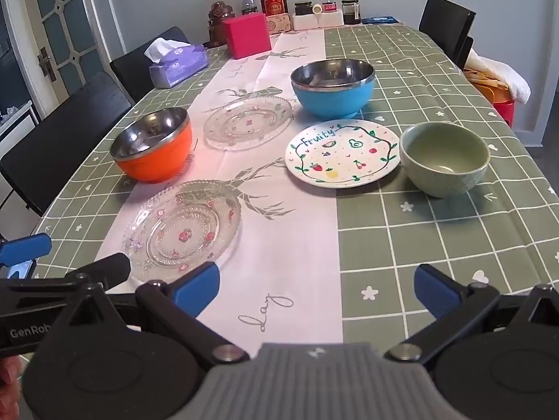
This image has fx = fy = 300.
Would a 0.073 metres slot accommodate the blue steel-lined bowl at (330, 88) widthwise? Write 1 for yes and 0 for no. 0
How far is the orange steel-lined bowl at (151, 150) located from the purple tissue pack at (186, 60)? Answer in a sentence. From the orange steel-lined bowl at (151, 150) to the purple tissue pack at (186, 60) it is 54.1 centimetres.
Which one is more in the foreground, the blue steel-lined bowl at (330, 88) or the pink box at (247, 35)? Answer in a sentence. Of the blue steel-lined bowl at (330, 88) and the pink box at (247, 35), the shallower in depth is the blue steel-lined bowl.
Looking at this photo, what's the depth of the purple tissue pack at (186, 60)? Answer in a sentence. In this image, the depth of the purple tissue pack at (186, 60) is roughly 74.3 centimetres.
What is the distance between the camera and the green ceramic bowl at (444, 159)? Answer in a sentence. From where the picture was taken, the green ceramic bowl at (444, 159) is about 33.9 centimetres away.
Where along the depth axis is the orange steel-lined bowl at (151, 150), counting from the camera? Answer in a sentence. In this image, the depth of the orange steel-lined bowl at (151, 150) is roughly 33.8 centimetres.
